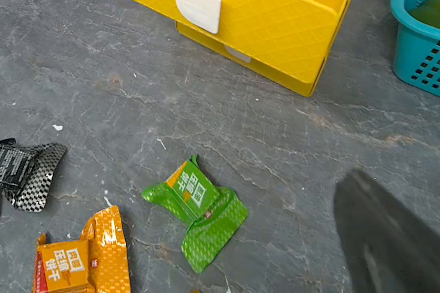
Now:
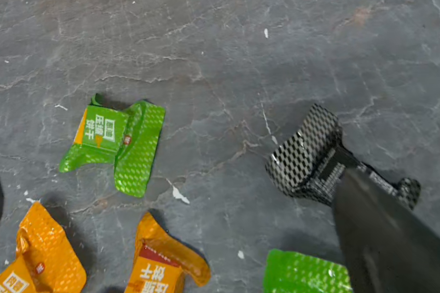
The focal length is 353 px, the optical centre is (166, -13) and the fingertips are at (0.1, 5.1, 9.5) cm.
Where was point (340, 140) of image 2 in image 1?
out of view
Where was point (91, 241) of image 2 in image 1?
[140, 276]
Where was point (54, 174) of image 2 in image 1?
[133, 194]
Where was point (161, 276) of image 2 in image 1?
out of view
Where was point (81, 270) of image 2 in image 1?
out of view
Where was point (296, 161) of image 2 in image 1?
out of view
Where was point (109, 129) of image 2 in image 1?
[198, 193]
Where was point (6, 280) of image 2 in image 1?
[68, 251]
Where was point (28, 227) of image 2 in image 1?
[99, 222]
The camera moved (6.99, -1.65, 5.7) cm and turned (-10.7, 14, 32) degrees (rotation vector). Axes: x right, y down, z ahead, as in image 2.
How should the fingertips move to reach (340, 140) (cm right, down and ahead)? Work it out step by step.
Match in image 1: out of view, so can't triangulate
Estimated depth ≈ 26.0 cm
Right of the camera ≈ 12.9 cm
Down from the camera ≈ 10.5 cm
Offset = (right, down, depth) − fingertips = (12.9, 10.5, 26.0) − (0.1, 5.1, 9.5) = (12.8, 5.4, 16.5) cm
Would closing now pinch that exact spot? no
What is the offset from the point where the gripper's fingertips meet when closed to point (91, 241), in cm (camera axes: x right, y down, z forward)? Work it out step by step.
Match in image 1: (140, 276)
Lens distortion: small, but non-square pixels can throw off triangulation
Estimated depth ≈ 27.0 cm
Right of the camera ≈ -5.7 cm
Down from the camera ≈ 18.2 cm
Offset = (right, down, depth) − fingertips = (-5.7, 18.2, 27.0) − (0.1, 5.1, 9.5) = (-5.8, 13.1, 17.5) cm
Would closing now pinch that exact spot? no
